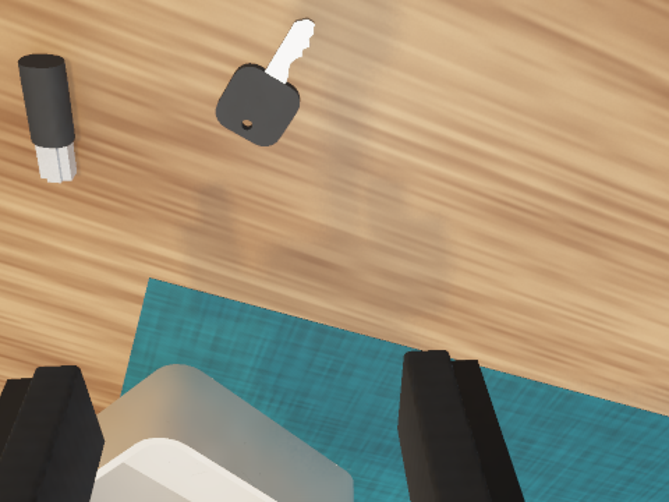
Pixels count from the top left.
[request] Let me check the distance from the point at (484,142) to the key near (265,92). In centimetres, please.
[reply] 8.3 centimeters
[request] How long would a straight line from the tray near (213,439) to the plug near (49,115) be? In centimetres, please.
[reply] 15.9 centimeters
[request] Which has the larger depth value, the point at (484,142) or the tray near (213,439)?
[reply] the tray near (213,439)
